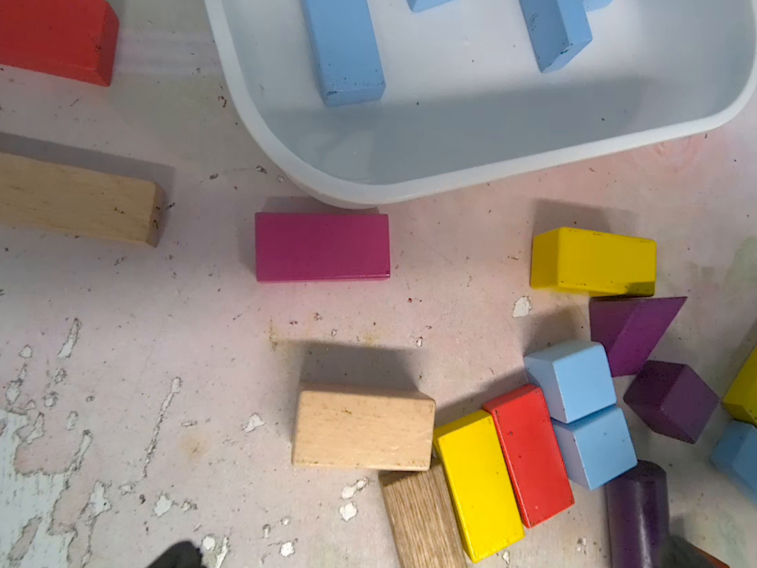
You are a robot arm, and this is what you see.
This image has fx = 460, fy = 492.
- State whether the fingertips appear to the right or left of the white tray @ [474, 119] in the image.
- Left.
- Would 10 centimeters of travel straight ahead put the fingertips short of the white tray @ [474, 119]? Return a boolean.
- True
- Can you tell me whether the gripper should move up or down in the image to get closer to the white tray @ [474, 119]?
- Up.
